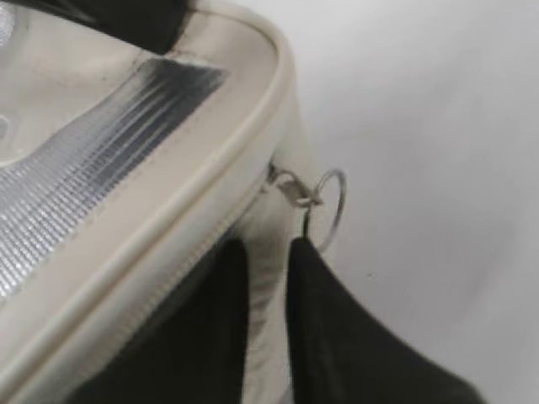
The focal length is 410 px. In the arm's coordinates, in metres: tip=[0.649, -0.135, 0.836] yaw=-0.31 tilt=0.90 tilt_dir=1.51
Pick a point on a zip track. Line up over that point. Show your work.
Zip track: pixel (161, 282)
Spot straight below the gripper: (300, 299)
Offset right in the image ≈ -0.013 m
Offset up in the image ≈ -0.009 m (measured in the arm's xy plane; from this camera angle, the point appears above the landing spot)
Image right, in the arm's axes = (cos(yaw), sin(yaw)) = (cos(-0.31), sin(-0.31)) = (0.952, -0.305)
Image up, in the arm's axes = (-sin(yaw), cos(yaw)) = (0.305, 0.952)
Move = offset right × image right + offset up × image up = -0.013 × (0.952, -0.305) + (-0.009) × (0.305, 0.952) = (-0.015, -0.005) m
Goal = tip + move = (0.649, -0.135) + (-0.015, -0.005) = (0.634, -0.140) m
Distance to move = √((-0.015)² + (-0.005)²) = 0.016 m
Lined up before moving (within 0.02 m)? 0.016 < 0.02, so yes
